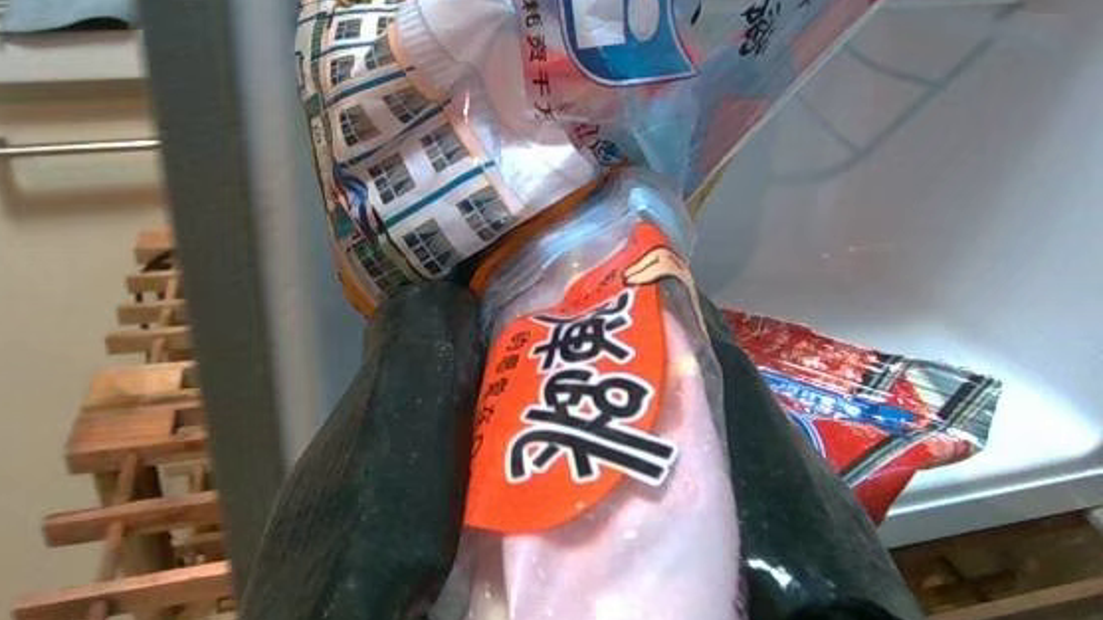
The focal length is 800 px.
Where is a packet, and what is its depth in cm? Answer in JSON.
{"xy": [490, 62], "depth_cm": 7.9}
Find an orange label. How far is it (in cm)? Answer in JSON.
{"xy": [573, 393], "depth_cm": 6.3}
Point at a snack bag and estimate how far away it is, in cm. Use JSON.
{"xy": [599, 541], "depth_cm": 5.7}
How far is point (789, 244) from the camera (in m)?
0.498
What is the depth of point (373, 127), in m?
0.085
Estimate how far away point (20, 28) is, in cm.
56.4
